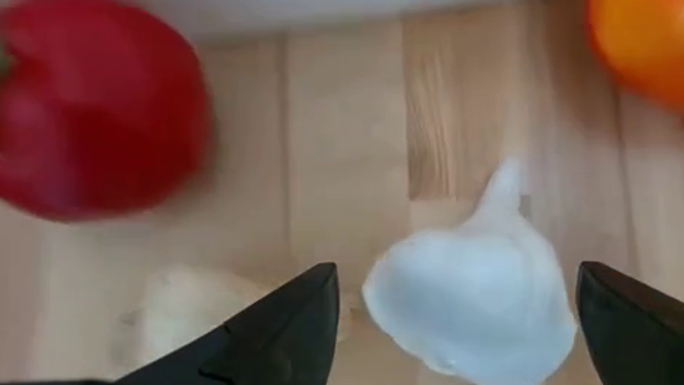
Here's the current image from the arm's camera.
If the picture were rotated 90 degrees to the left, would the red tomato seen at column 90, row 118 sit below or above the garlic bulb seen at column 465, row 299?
below

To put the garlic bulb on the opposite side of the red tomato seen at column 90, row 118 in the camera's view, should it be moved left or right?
left

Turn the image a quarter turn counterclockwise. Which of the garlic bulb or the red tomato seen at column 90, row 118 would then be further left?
the red tomato

